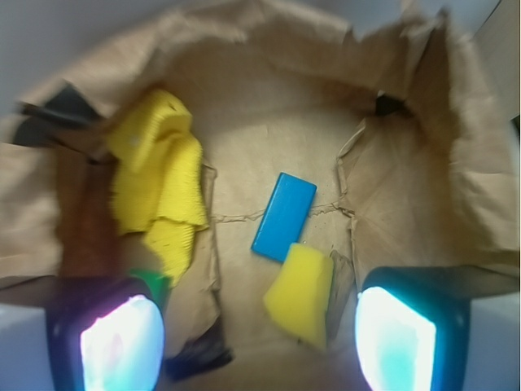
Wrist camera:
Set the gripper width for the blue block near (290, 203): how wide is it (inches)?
1.1in
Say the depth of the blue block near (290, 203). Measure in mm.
Somewhere near 195mm.
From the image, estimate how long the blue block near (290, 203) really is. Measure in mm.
61mm, roughly.
